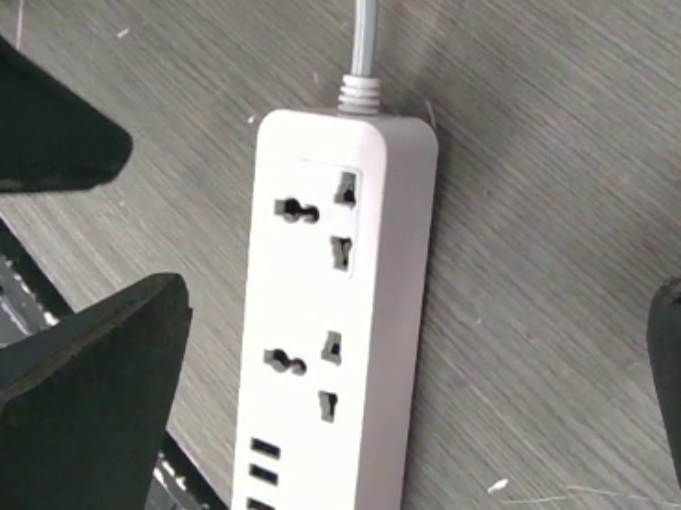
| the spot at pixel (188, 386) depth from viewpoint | 13 in |
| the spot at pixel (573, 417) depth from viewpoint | 10 in |
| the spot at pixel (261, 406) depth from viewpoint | 11 in |
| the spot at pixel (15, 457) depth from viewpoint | 4 in |
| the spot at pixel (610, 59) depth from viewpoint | 9 in |
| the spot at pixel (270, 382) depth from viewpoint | 10 in |
